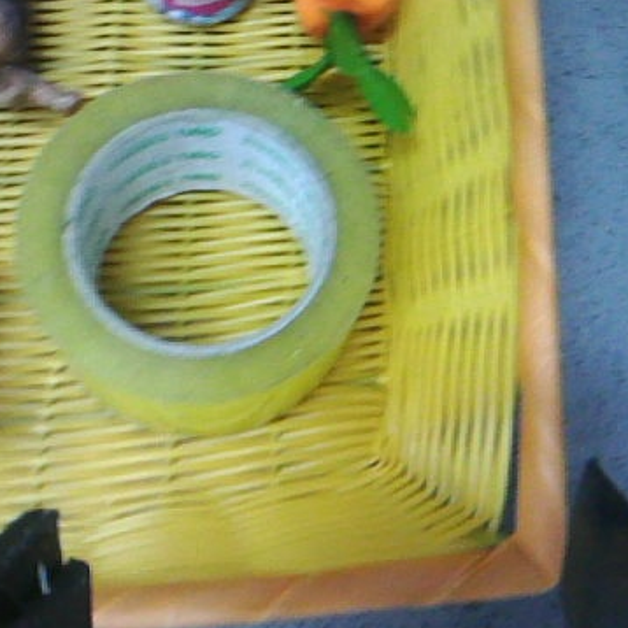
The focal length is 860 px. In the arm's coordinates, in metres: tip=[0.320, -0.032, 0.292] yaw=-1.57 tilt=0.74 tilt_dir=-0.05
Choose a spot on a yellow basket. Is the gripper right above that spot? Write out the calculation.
Yellow basket: at (365, 502)
Where the gripper would land: (307, 621)
Offset right in the picture ≈ 0.020 m
Offset up in the picture ≈ 0.037 m
Picture right, in the arm's axes = (cos(yaw), sin(yaw)) = (cos(-1.57), sin(-1.57)) = (0.001, -1.000)
Picture up, in the arm's axes = (-sin(yaw), cos(yaw)) = (1.000, 0.001)
Move = offset right · picture right + offset up · picture up = 0.020 · (0.001, -1.000) + 0.037 · (1.000, 0.001) = (0.037, -0.020) m
Target = tip + move = (0.320, -0.032) + (0.037, -0.020) = (0.357, -0.052) m
Length of the move = √(0.037² + (-0.020)²) = 0.042 m
Lined up (within 0.02 m)? 0.042 ≥ 0.02, so no
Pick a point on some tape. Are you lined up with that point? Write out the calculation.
Tape: at (155, 139)
Where the gripper would land: (307, 621)
Offset right in the picture ≈ -0.047 m
Offset up in the picture ≈ 0.151 m
Picture right, in the arm's axes = (cos(yaw), sin(yaw)) = (cos(-1.57), sin(-1.57)) = (0.001, -1.000)
Picture up, in the arm's axes = (-sin(yaw), cos(yaw)) = (1.000, 0.001)
Move = offset right · picture right + offset up · picture up = -0.047 · (0.001, -1.000) + 0.151 · (1.000, 0.001) = (0.151, 0.047) m
Target = tip + move = (0.320, -0.032) + (0.151, 0.047) = (0.471, 0.015) m
Length of the move = √(0.151² + 0.047²) = 0.158 m
Lined up (within 0.02 m)? 0.158 ≥ 0.02, so no
